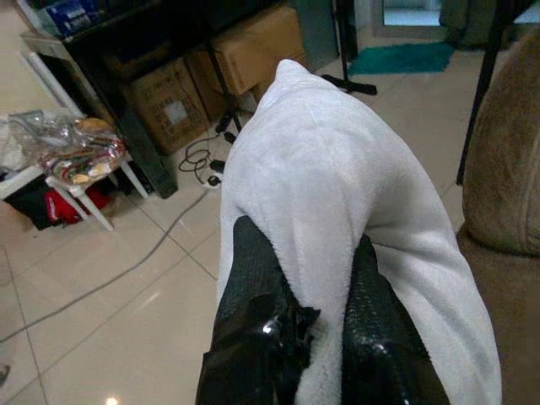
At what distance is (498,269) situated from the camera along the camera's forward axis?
1.580 ft

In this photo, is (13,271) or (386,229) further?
(13,271)

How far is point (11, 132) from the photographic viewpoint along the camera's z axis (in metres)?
1.39

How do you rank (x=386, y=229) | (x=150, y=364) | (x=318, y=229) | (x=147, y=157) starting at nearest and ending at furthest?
1. (x=318, y=229)
2. (x=386, y=229)
3. (x=150, y=364)
4. (x=147, y=157)

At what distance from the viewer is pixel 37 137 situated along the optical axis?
46.04 inches

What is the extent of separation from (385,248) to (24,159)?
1702 mm

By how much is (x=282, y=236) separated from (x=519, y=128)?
0.45 m

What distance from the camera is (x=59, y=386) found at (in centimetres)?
96.1

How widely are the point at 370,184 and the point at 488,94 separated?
46.6cm

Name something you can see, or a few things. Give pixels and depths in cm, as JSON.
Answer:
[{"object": "white fabric", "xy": [338, 177], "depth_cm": 6.4}]

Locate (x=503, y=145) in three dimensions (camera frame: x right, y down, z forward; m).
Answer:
(0.276, -0.065, 0.410)

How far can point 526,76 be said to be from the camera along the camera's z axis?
40.4cm

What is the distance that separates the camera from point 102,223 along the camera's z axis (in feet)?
4.45

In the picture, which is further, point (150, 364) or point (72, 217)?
point (72, 217)

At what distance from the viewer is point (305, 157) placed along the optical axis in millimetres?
68

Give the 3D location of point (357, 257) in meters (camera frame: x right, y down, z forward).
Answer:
(0.016, 0.011, 0.064)

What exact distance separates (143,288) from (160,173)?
0.48m

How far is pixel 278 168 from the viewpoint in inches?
2.79
